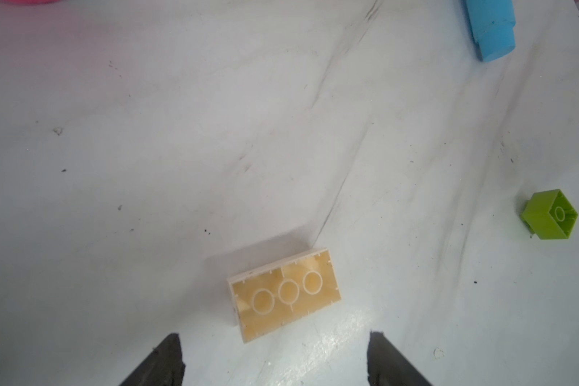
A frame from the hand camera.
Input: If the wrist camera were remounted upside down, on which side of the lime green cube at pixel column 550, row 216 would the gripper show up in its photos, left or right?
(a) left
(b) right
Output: b
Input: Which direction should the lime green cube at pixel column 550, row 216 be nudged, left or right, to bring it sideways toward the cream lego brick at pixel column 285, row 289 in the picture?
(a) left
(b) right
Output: a
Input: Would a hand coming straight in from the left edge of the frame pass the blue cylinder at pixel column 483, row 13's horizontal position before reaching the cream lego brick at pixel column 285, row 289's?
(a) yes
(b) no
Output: b
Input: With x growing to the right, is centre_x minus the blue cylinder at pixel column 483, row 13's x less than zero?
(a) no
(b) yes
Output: b
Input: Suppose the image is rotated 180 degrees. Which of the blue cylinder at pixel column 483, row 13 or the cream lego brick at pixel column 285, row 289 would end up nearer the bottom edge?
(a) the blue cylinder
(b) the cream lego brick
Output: a
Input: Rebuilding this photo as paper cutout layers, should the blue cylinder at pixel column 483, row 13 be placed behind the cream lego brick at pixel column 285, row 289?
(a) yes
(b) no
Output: a
